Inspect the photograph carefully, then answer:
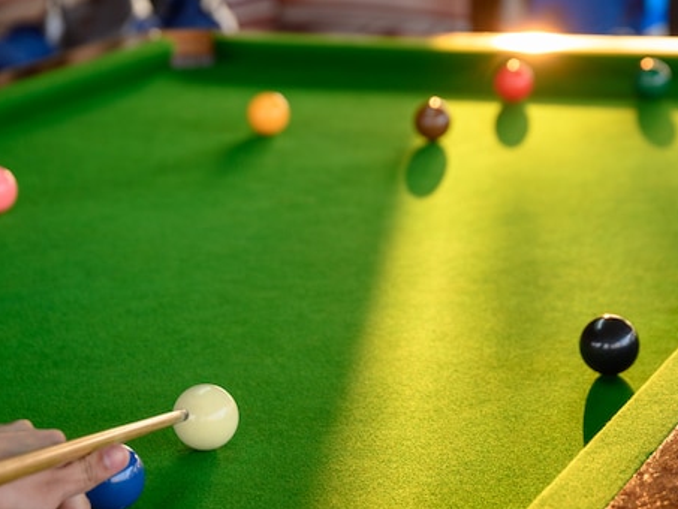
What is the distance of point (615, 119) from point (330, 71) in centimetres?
87

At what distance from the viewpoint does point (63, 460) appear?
102 centimetres

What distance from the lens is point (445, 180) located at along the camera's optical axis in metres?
2.26

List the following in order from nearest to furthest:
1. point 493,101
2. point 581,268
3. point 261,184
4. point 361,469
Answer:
point 361,469 → point 581,268 → point 261,184 → point 493,101

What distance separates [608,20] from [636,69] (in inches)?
84.1

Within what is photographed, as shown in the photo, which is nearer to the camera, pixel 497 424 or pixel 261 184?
pixel 497 424

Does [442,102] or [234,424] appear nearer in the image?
[234,424]

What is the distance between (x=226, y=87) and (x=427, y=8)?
2.75 metres

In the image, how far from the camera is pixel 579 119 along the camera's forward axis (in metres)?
2.53

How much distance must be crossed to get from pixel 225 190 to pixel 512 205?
1.98 feet

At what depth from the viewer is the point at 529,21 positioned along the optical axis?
4849 millimetres

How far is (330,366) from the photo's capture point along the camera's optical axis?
1502 mm

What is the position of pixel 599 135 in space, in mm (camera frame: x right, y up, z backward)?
(579, 265, -2443)

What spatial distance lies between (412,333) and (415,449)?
34 centimetres

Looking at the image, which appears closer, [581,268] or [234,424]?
[234,424]

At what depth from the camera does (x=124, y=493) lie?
3.89 ft

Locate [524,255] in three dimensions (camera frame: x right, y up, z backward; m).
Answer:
(0.32, 0.00, -1.87)

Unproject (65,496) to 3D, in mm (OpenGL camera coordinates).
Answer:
(-266, -235, -1083)

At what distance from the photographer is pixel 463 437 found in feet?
4.27

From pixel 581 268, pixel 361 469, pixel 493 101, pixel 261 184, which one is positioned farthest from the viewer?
pixel 493 101

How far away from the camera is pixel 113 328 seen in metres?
1.71

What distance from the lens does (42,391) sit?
59.4 inches

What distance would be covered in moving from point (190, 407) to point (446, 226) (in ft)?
2.83
